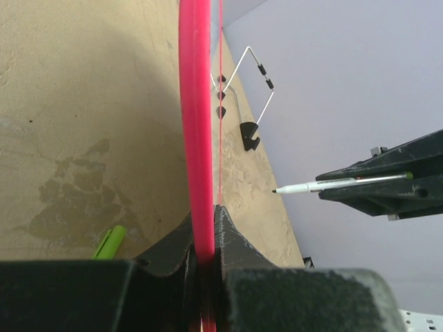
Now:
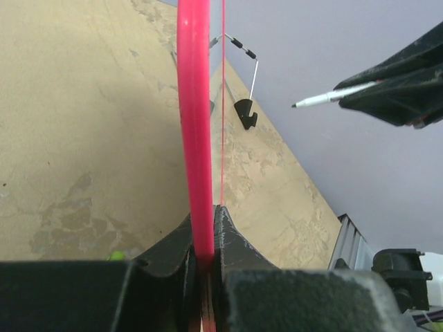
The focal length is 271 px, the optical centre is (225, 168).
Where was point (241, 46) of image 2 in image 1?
[264, 73]
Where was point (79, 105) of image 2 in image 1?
[115, 72]
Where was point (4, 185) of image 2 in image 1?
[30, 121]
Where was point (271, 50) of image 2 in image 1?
[284, 87]
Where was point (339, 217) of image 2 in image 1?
[304, 259]
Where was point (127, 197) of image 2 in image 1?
[137, 176]
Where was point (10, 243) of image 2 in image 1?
[21, 182]
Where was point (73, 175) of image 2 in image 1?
[95, 136]
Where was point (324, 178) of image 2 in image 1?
[300, 218]
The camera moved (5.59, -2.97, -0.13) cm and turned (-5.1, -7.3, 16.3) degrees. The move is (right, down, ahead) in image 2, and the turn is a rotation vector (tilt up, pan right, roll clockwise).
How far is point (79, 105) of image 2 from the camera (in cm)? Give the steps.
Match in image 1: (115, 72)
Lens distortion: small
Without the rotation = (115, 72) rotated by (5.1, 7.3, -16.3) degrees = (125, 79)
Parallax in x = 125 - 79 = 46 px
Pixels from centre = 125 - 225 = -100 px
Depth = (focal length * move right - pixels from centre * move ahead) / parallax = (271 * 5.59 - (-100) * (-0.13)) / 46 = (1514.89 - 13) / 46 = 1501.89 / 46 = 32.6 cm
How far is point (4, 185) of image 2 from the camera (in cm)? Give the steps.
Match in image 1: (30, 121)
Lens distortion: small
Without the rotation = (30, 121) rotated by (5.1, 7.3, -16.3) degrees = (68, 149)
Parallax in x = 68 - 4 = 64 px
Pixels from centre = 68 - 225 = -157 px
Depth = (focal length * move right - pixels from centre * move ahead) / parallax = (271 * 5.59 - (-157) * (-0.13)) / 64 = (1514.89 - 20.41) / 64 = 1494.48 / 64 = 23.4 cm
